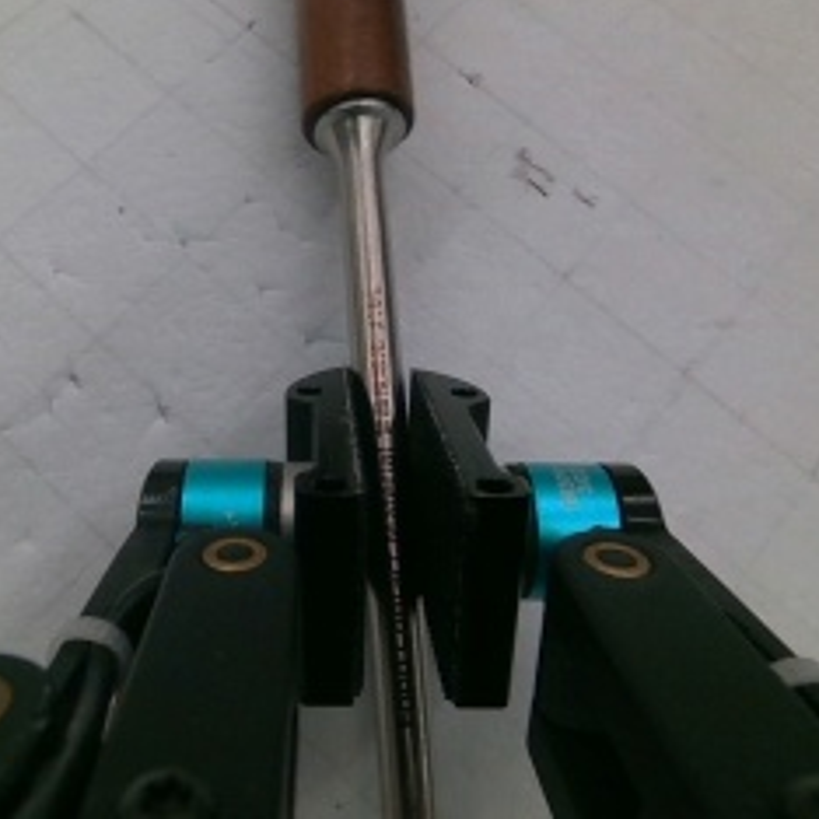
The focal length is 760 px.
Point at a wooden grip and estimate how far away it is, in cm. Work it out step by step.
Position in the image: (348, 57)
Edge pixels: (303, 61), (408, 56)
Size in pixels = √((408 − 303)² + (61 − 56)²) = 105 px
True size ≈ 1.4 cm
Distance from the camera = focal length × true size ÷ size in pixels = 760 × 1.4 ÷ 105 = 10.1 cm
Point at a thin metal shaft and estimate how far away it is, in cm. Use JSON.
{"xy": [362, 127], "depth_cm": 9.6}
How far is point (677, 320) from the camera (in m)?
0.12
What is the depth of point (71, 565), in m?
0.10
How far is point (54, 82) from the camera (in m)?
0.13
